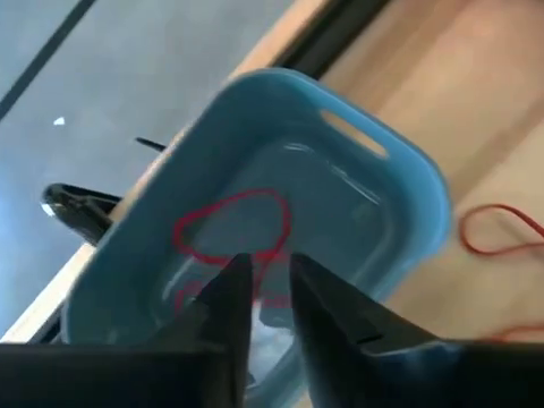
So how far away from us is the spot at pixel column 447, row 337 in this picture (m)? 0.174 m.
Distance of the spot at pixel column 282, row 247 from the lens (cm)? 19.4 cm.
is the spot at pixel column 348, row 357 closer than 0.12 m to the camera Yes.
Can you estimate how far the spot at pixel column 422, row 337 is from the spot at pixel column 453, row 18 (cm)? 18.8 cm.
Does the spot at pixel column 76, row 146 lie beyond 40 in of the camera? Yes.
